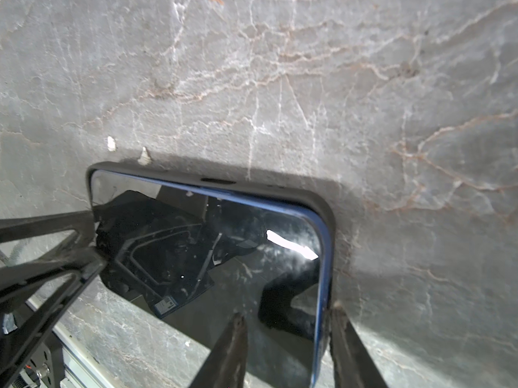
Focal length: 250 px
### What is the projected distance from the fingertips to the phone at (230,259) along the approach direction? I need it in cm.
1.9

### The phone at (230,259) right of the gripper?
Nope

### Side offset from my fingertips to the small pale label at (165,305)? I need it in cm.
left 6.3

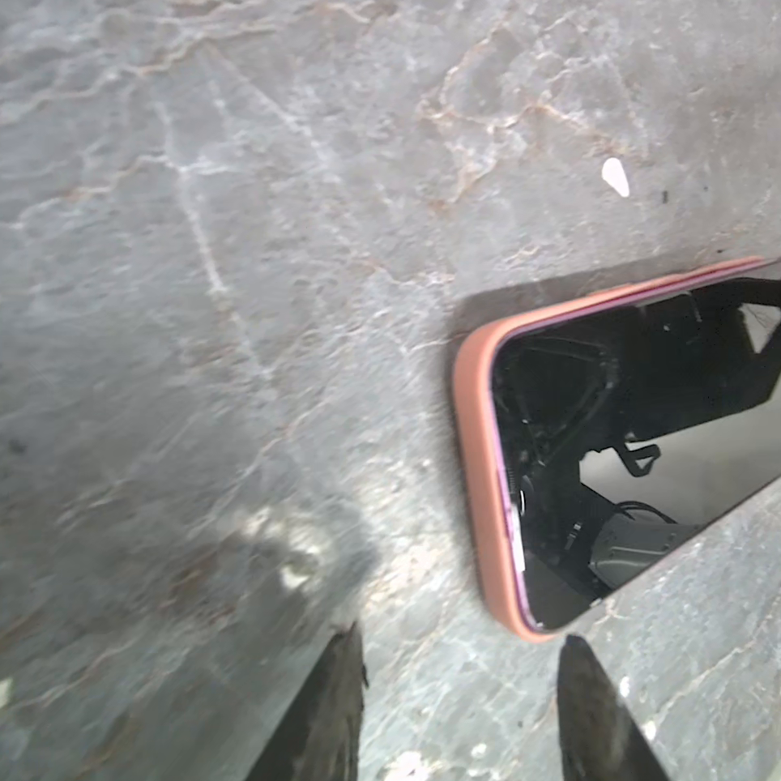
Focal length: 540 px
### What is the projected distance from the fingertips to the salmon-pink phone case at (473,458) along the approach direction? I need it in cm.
4.1

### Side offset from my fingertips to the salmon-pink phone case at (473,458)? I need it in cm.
right 0.4

